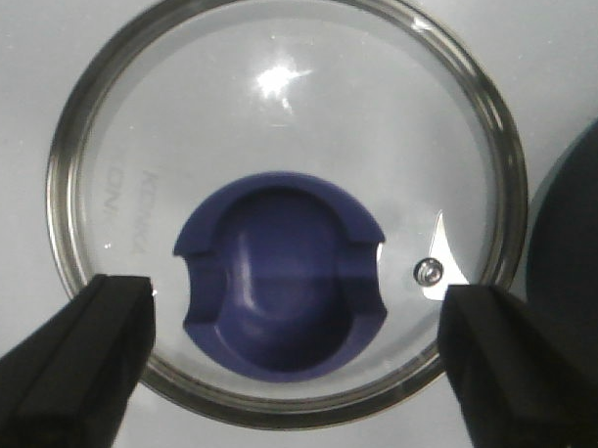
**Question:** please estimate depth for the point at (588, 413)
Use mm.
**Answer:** ~70 mm

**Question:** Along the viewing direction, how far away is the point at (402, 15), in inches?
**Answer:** ~6.2 in

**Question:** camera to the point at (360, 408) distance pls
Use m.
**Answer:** ~0.206 m

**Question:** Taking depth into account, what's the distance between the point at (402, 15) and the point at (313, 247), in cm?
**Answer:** ~8.5 cm

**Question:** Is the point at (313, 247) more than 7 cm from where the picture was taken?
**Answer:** yep

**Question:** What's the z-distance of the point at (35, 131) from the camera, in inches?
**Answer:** ~6.9 in

